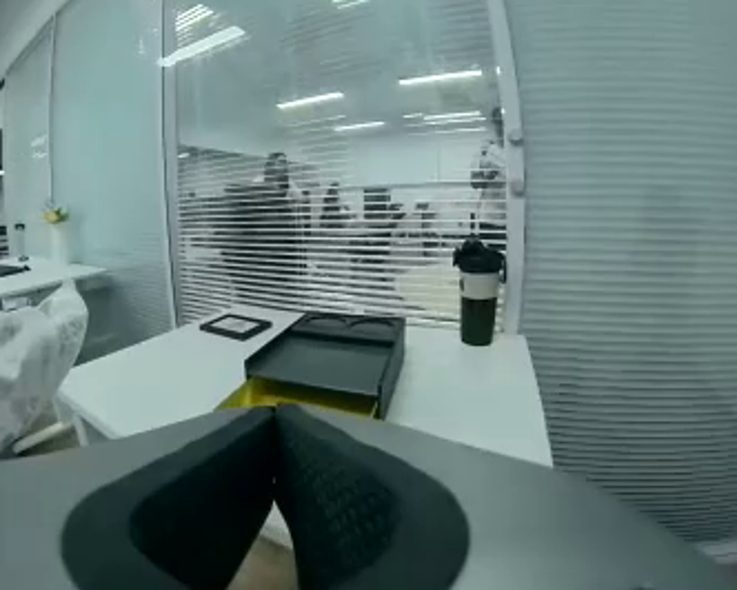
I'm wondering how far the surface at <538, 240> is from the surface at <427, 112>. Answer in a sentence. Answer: Taking depth into account, the surface at <427, 112> and the surface at <538, 240> are 14.7 inches apart.
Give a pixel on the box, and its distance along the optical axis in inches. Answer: <331, 355>, 20.8 inches
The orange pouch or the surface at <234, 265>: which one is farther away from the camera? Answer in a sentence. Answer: I can't see the orange pouch here.
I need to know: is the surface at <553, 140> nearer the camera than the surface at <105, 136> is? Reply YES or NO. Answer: YES.
